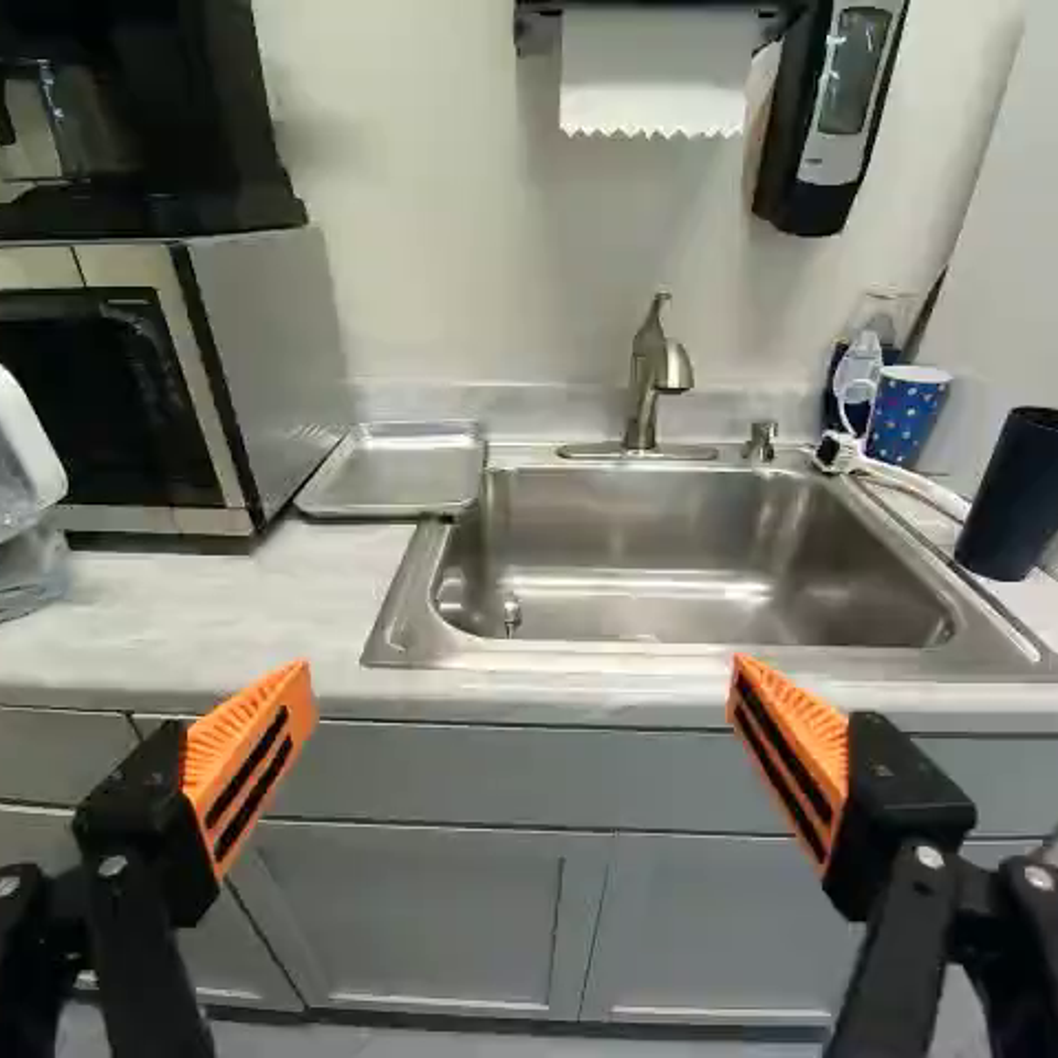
Which way the faucet moves to reach the blue patterned cup at 909,397, left or right in the image: right.
Measured against the dark cup at 1052,450, the faucet falls to the left in the image.
the blue patterned cup at 909,397 is the destination; in depth from the camera, the dark cup at 1052,450 goes farther
